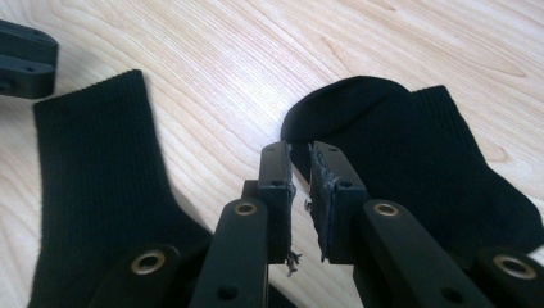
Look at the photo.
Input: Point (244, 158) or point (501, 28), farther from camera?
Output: Point (501, 28)
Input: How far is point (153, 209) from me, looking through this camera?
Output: 15.6 cm
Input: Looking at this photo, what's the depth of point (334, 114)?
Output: 17.1 cm
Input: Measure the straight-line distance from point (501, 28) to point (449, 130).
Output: 10.3 cm
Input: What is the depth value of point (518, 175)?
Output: 15.9 cm
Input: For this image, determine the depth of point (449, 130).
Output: 16.6 cm
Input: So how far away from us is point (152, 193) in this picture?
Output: 16.0 cm
